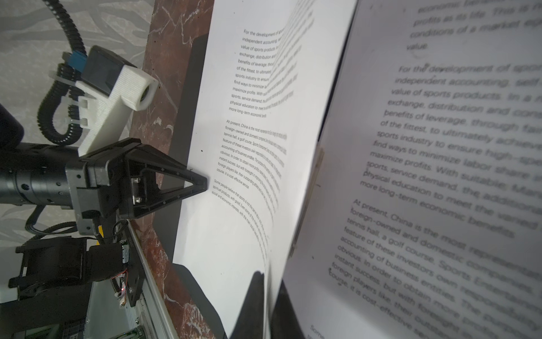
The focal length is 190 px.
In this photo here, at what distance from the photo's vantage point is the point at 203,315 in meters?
0.212

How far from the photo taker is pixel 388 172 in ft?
0.343

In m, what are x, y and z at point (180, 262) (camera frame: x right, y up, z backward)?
(-0.113, -0.116, -0.261)

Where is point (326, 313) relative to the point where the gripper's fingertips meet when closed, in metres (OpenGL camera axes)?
(0.041, -0.033, -0.026)

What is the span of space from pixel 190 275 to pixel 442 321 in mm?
241

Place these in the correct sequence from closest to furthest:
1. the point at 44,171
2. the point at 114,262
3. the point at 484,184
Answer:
the point at 484,184 < the point at 44,171 < the point at 114,262

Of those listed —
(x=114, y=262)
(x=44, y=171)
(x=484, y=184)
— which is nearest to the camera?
(x=484, y=184)

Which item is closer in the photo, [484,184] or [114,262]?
[484,184]

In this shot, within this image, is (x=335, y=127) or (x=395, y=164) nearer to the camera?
(x=395, y=164)

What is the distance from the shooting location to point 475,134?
84 mm

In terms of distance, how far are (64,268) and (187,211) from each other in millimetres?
250

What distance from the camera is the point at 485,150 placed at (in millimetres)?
81

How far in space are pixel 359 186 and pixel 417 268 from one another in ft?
0.147

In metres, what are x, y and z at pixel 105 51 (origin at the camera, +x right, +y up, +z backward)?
(-0.130, 0.093, -0.158)

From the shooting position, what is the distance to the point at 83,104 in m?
0.172

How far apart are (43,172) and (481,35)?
311 mm

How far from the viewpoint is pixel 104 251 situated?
1.221ft

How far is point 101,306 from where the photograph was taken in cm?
55.9

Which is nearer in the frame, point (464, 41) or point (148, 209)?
point (464, 41)

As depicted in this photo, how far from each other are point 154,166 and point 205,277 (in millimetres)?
128

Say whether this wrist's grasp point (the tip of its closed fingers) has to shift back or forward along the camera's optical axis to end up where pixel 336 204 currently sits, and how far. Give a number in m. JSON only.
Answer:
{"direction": "forward", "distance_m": 0.027}

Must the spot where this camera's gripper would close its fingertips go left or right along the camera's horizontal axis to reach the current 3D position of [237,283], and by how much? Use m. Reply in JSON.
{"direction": "left", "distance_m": 0.024}

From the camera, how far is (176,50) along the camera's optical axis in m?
0.355

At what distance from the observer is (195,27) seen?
0.309m

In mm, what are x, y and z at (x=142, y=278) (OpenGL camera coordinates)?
(-220, -183, -348)

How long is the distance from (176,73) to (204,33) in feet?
0.322

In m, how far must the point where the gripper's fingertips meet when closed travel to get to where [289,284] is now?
0.056
